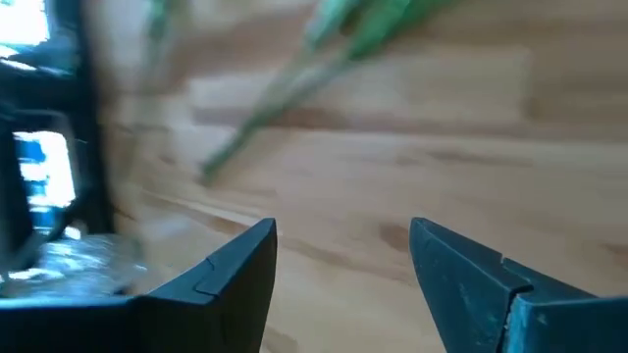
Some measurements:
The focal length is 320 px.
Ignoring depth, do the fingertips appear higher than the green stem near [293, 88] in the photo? No.
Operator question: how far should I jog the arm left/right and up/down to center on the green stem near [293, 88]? 3 cm left and 3 cm up.
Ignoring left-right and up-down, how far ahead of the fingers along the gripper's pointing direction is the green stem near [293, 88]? About 15 cm.
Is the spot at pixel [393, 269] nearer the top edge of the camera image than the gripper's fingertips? No.
